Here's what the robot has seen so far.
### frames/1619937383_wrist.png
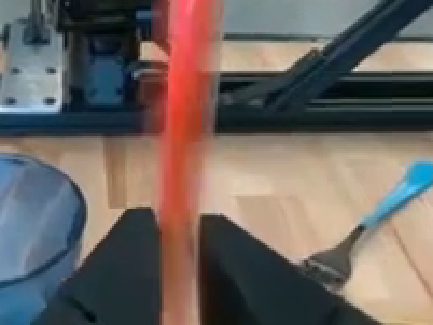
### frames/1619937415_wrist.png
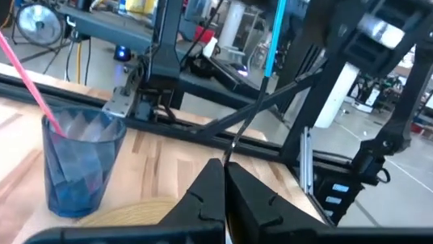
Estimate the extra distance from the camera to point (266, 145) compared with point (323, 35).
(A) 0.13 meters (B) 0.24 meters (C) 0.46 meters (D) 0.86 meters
C

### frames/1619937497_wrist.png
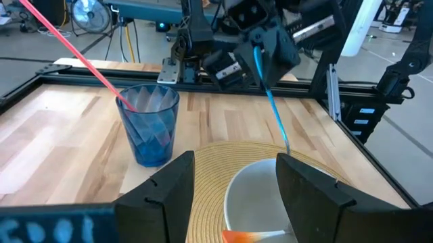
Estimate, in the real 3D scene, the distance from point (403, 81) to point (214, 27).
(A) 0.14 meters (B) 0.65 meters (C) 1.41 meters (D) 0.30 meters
B

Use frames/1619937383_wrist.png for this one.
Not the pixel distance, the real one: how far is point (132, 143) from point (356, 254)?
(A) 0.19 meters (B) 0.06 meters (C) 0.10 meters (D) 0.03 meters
A

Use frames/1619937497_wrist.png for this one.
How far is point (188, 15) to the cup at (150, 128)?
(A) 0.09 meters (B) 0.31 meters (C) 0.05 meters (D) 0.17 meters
B

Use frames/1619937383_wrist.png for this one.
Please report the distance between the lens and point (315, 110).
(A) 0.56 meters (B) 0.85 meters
A

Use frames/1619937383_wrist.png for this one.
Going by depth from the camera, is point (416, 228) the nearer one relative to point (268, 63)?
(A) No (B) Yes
B

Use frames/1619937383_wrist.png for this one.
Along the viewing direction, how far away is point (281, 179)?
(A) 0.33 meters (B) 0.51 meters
B

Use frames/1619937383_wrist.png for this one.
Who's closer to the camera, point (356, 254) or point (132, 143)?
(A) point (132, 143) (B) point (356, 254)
B

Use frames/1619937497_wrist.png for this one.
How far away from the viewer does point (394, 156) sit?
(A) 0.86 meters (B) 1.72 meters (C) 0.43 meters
B

